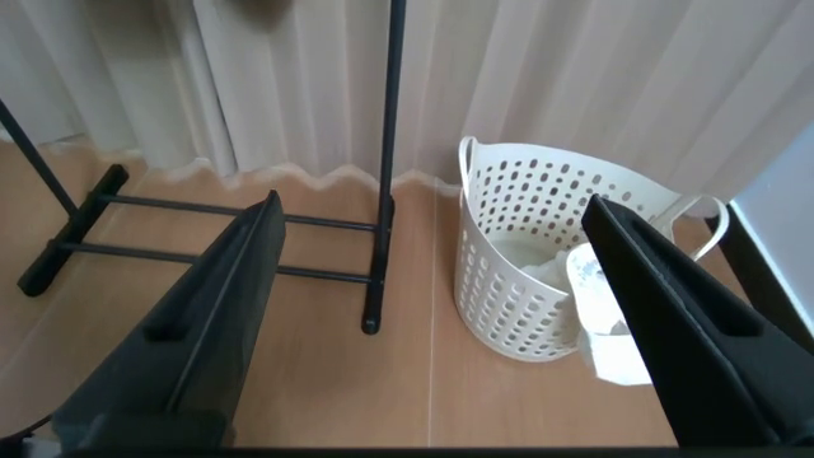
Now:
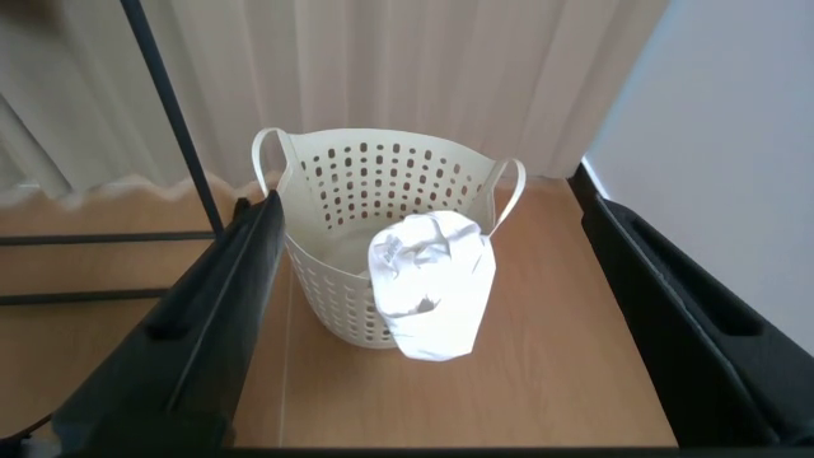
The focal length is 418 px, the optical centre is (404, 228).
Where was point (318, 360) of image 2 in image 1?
[462, 362]
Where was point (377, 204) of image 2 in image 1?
[525, 219]
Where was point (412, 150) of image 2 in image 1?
[581, 172]
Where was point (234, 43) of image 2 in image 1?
[422, 52]
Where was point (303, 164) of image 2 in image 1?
[478, 173]
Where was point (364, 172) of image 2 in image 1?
[525, 187]
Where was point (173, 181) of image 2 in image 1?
[325, 172]
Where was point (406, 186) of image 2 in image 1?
[562, 206]
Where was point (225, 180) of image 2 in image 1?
[373, 176]
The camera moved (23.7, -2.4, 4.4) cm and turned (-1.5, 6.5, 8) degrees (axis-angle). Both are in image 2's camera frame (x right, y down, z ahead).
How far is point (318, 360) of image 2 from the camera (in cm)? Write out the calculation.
In image 1: (462, 362)
Lens distortion: small
Without the rotation = (462, 362) rotated by (1.5, -6.5, -8) degrees = (431, 343)
Parallax in x = 431 - 318 = 113 px
Pixels from centre = 431 - 404 = 27 px
Depth = (focal length · move right - pixels from centre · move ahead) / parallax = (418 · 23.7 - 27 · 4.4) / 113 = (9906.6 - 118.8) / 113 = 9787.8 / 113 = 86.6 cm
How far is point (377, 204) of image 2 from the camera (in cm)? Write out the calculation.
In image 1: (525, 219)
Lens distortion: small
Without the rotation = (525, 219) rotated by (1.5, -6.5, -8) degrees = (472, 195)
Parallax in x = 472 - 377 = 95 px
Pixels from centre = 472 - 404 = 68 px
Depth = (focal length · move right - pixels from centre · move ahead) / parallax = (418 · 23.7 - 68 · 4.4) / 95 = (9906.6 - 299.2) / 95 = 9607.4 / 95 = 101.1 cm
